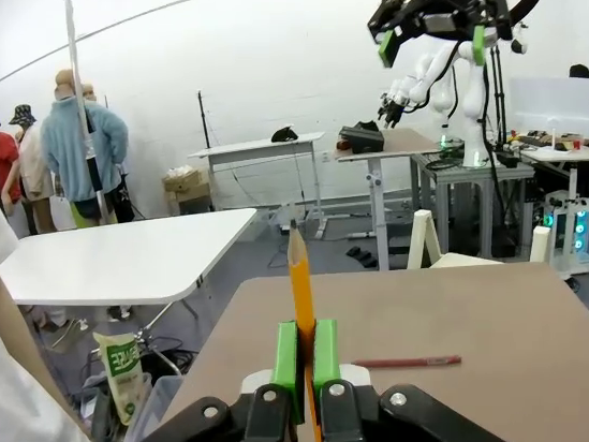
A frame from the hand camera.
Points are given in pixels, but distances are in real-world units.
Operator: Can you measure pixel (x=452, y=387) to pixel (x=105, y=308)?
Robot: 266 cm
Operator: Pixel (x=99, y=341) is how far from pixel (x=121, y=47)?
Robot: 371 cm
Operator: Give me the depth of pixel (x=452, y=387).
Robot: 40 cm
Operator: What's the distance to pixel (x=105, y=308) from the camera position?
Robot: 253 cm
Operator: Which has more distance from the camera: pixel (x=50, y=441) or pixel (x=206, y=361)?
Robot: pixel (x=206, y=361)
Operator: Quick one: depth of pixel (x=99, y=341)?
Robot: 139 cm
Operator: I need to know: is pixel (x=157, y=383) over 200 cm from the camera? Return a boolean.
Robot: false
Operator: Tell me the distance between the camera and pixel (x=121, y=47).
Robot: 388 cm
